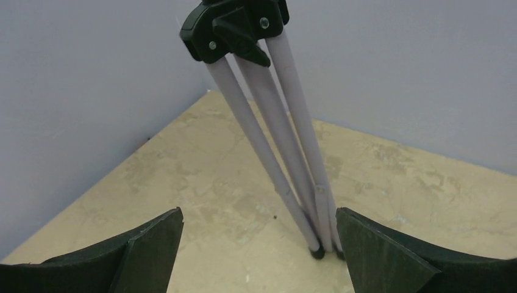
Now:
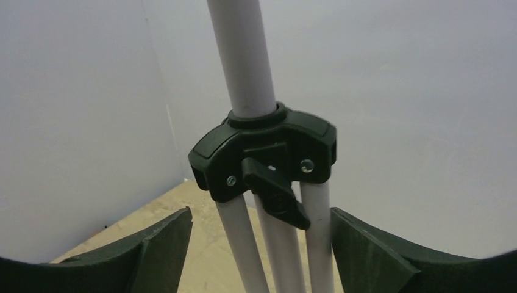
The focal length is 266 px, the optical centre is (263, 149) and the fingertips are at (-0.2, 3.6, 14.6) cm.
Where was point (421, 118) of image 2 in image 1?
out of view
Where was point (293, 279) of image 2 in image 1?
[286, 134]
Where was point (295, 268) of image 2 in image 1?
[283, 117]
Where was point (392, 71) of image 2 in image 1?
out of view
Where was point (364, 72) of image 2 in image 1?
out of view
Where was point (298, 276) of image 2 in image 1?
[286, 126]
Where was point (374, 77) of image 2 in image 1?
out of view
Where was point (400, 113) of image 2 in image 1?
out of view
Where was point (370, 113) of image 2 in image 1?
out of view
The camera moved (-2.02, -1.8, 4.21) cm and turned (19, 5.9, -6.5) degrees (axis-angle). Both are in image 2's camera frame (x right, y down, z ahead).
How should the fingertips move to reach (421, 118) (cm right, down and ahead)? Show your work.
In image 1: out of view, so can't triangulate
Depth ≈ 31.3 cm
Right of the camera ≈ 18.9 cm
Down from the camera ≈ -3.7 cm
Offset = (right, down, depth) - fingertips = (18.9, -3.7, 31.3) - (-0.2, 3.6, 14.6) = (19.1, -7.3, 16.7) cm
Between the fingers? no
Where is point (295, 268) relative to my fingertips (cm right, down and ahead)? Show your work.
In image 1: (283, 117)
Lens distortion: small
Corrected for the turn = (283, 117) rotated by (-19, -5.9, 6.5) degrees = (254, 207)
Disparity in y = 207 - 268 = -61 px
Pixels from centre = 207 - 149 = 58 px
Depth = (focal length × move down - pixels from centre × move ahead) / disparity = (266 × (-1.8) - 58 × 4.21) / (-61) = (-478.8 - 244.18) / (-61) = -722.98 / (-61) = 11.9 cm
Right of the camera = (x - centre x) × depth / focal length = (295 - 263) × 11.9 / 266 = 1.4 cm
Down from the camera = (y - centre y) × depth / focal length = (268 - 149) × 11.9 / 266 = 5.3 cm
Offset = (right, down, depth) - fingertips = (1.4, 5.3, 11.9) - (-0.2, 3.6, 14.6) = (1.6, 1.7, -2.7) cm
Between the fingers? maybe
